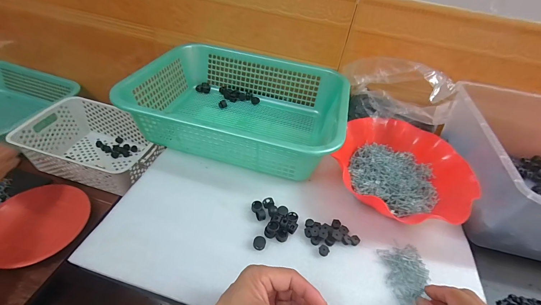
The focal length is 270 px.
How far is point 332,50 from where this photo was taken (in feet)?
1.884

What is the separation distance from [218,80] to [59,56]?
64.7cm

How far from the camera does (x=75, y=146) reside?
77.3 centimetres

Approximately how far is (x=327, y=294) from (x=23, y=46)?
1136 millimetres

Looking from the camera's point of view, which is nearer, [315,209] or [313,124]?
[315,209]

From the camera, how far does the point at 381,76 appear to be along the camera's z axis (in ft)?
1.812

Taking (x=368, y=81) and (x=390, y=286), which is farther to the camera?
(x=368, y=81)

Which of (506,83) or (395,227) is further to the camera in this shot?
(506,83)

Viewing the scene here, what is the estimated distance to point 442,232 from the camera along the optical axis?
0.417m

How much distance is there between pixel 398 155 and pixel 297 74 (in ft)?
0.907

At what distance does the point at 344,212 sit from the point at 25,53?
3.603ft

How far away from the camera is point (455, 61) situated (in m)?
0.535

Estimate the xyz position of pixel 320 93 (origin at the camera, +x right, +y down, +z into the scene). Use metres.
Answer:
(0.112, -0.133, 0.608)

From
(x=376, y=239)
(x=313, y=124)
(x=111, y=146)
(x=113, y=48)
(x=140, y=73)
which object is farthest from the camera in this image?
(x=113, y=48)

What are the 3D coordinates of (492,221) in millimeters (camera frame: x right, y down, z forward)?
(315, 98, 384)

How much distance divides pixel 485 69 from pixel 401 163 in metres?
0.257

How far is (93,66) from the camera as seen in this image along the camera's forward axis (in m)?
0.969

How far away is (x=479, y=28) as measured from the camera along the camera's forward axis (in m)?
0.479

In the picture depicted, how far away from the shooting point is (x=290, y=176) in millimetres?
452

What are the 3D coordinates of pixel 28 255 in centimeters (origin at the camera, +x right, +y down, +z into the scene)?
(-56.6, 24.0, 63.5)

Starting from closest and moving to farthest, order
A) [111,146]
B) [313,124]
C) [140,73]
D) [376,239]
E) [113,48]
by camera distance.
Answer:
[376,239], [140,73], [313,124], [111,146], [113,48]

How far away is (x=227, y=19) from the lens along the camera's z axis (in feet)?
2.021
